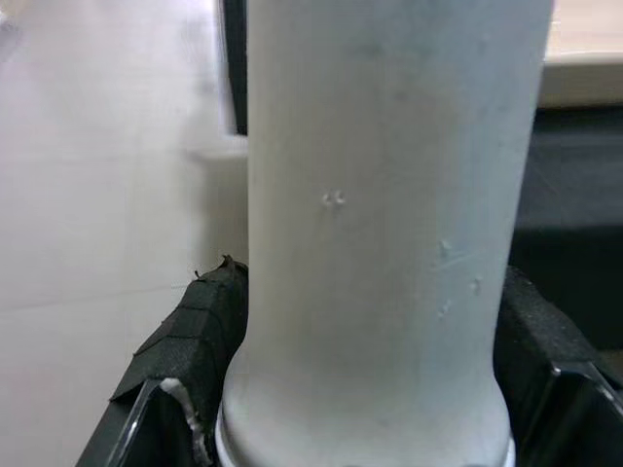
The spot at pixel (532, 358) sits 6.3 centimeters from the camera.
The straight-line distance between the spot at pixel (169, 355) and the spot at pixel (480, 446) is 5.0 centimeters.
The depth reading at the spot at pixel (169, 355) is 6.3 centimeters.
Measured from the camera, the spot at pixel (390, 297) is 5.5 centimeters away.
